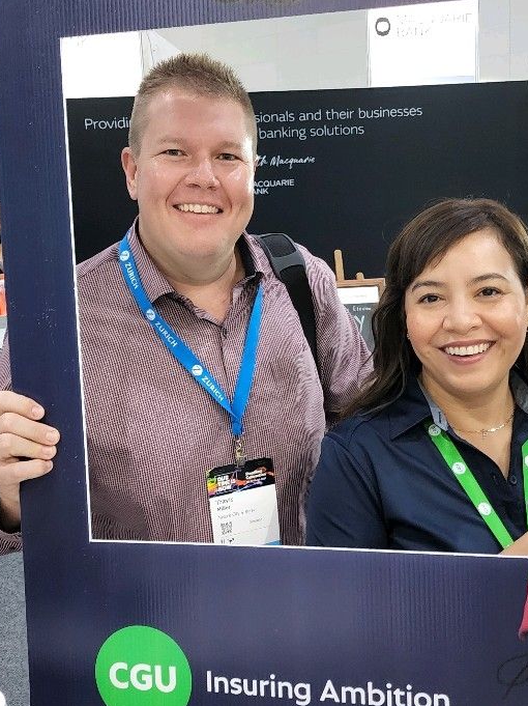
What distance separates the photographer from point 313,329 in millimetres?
947

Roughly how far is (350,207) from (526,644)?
1.50 feet

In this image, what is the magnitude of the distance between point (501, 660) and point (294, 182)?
0.52 m

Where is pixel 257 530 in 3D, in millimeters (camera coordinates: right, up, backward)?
(-7, -192, -925)

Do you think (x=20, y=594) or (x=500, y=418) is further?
(x=20, y=594)

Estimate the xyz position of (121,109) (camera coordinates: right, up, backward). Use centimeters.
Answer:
(-14, 25, -87)

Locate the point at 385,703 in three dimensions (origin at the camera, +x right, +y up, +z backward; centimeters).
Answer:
(13, -36, -88)

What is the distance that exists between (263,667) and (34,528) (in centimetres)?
29

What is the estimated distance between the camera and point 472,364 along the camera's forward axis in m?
0.89

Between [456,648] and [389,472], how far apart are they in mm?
188

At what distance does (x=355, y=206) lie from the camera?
0.84 metres

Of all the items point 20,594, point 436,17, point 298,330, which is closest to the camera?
point 436,17

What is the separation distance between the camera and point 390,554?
86 cm

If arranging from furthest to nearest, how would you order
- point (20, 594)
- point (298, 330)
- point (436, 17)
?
point (20, 594)
point (298, 330)
point (436, 17)

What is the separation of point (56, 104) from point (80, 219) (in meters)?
0.12

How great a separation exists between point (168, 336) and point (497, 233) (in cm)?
37

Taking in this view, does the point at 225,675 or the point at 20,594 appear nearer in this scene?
the point at 225,675

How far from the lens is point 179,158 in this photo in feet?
2.90

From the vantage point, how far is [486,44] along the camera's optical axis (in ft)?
2.70

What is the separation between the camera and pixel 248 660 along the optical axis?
91 centimetres

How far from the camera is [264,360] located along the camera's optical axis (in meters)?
0.95

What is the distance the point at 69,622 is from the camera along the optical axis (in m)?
0.94

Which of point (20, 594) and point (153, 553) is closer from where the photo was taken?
point (153, 553)
